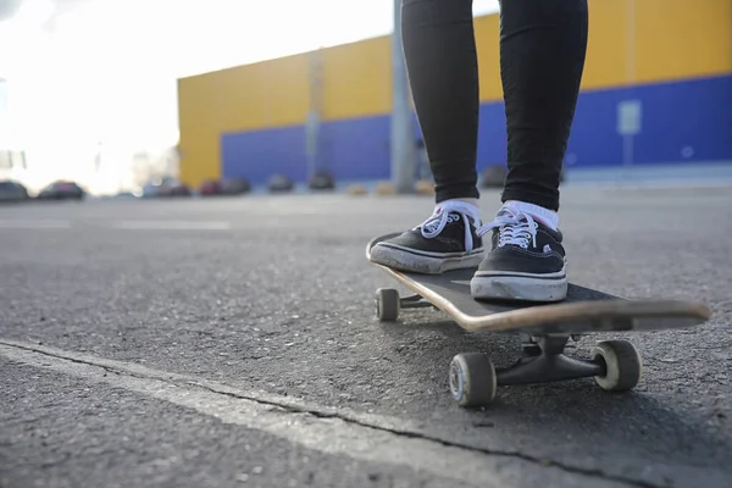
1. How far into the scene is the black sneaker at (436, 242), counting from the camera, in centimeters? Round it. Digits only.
169
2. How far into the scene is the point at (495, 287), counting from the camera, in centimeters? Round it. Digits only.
141
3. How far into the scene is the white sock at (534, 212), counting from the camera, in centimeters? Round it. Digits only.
152
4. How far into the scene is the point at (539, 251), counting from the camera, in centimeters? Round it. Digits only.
146
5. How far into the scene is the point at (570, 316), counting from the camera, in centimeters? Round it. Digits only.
121
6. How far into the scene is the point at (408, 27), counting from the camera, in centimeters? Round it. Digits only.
178
